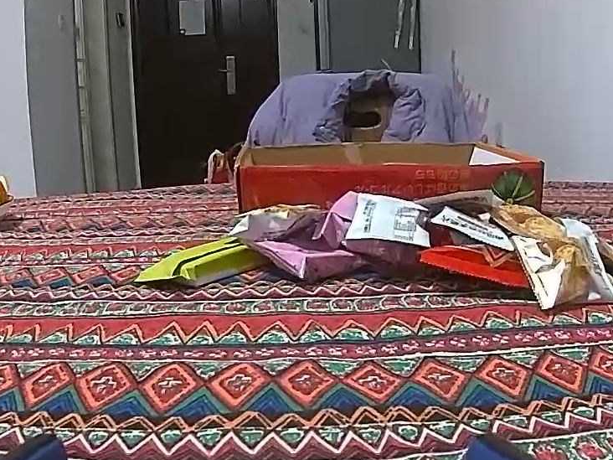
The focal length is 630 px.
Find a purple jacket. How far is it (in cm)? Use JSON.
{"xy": [304, 111], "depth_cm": 150.5}
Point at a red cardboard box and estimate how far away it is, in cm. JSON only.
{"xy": [317, 174], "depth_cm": 61.4}
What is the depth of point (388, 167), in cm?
61.1
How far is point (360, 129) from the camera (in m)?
1.523
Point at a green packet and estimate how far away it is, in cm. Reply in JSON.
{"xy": [211, 261], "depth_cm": 49.1}
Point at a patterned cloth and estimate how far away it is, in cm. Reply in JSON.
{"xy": [266, 439], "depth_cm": 27.3}
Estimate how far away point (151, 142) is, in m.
4.982
